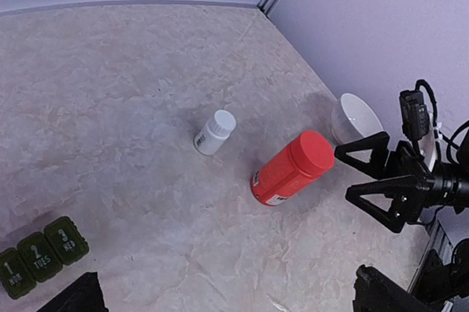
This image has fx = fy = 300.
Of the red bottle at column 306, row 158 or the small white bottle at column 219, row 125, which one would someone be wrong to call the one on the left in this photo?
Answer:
the red bottle
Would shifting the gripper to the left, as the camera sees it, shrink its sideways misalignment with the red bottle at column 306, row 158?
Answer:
no
